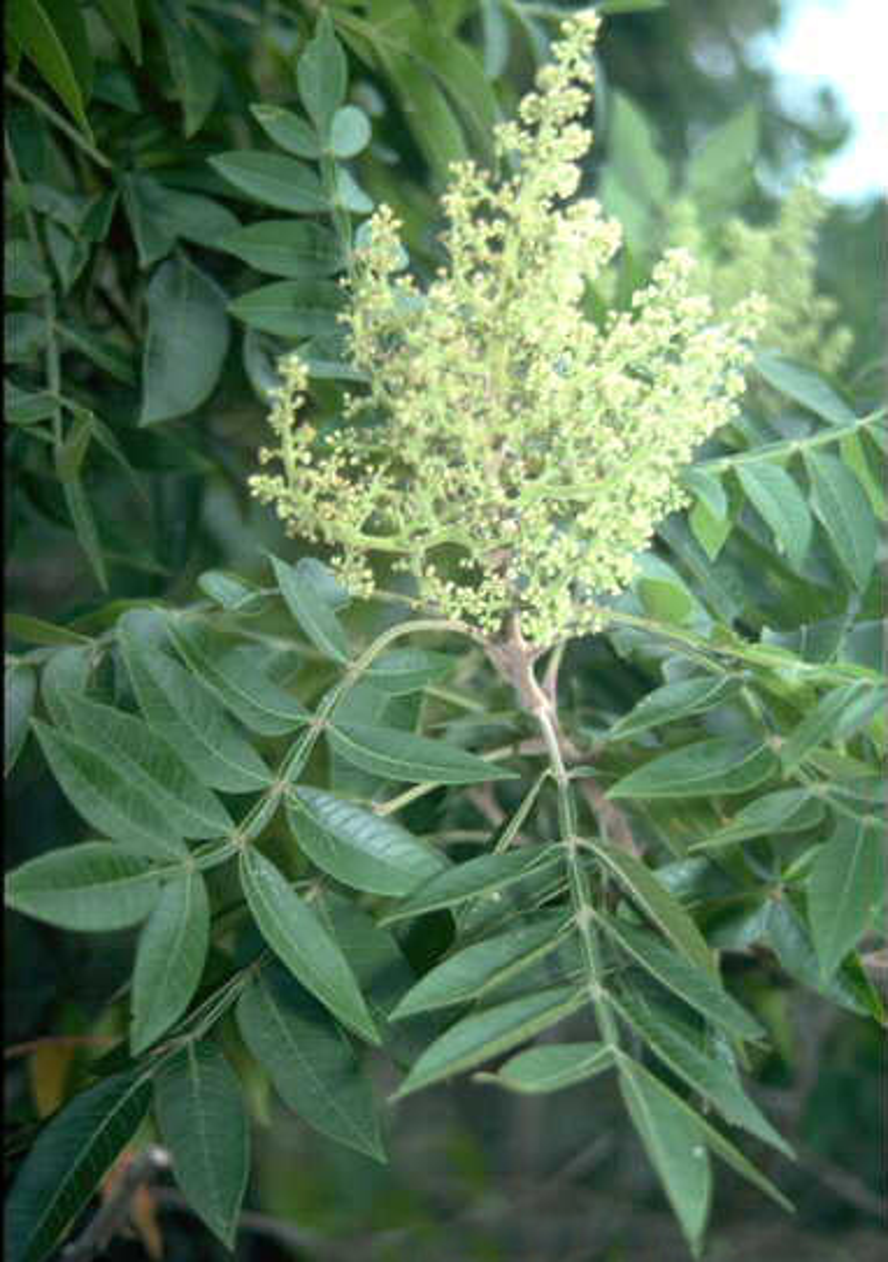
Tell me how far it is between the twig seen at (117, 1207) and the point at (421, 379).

0.29 m.

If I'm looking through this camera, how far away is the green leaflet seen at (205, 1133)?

0.51 m.

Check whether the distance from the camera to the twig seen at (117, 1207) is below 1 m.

Yep.

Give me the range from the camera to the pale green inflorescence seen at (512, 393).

0.55 m.

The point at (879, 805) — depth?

0.52 m.

